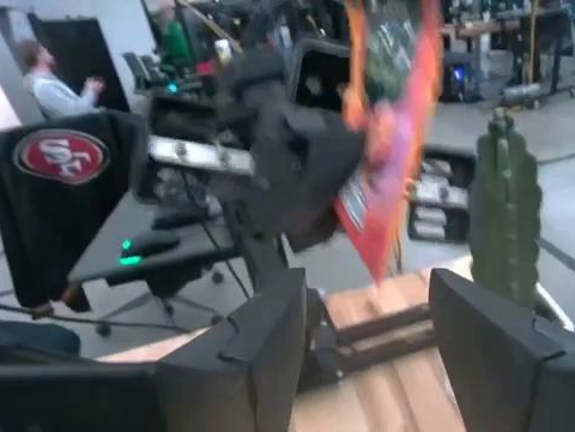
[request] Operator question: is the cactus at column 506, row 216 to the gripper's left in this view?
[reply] No
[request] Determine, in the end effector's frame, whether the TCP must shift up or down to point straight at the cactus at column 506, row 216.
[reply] Down.
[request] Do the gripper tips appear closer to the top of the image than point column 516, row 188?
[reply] No.
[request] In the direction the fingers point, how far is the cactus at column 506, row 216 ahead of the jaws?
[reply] 24.8cm.
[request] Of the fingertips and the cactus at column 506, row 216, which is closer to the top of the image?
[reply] The cactus at column 506, row 216.
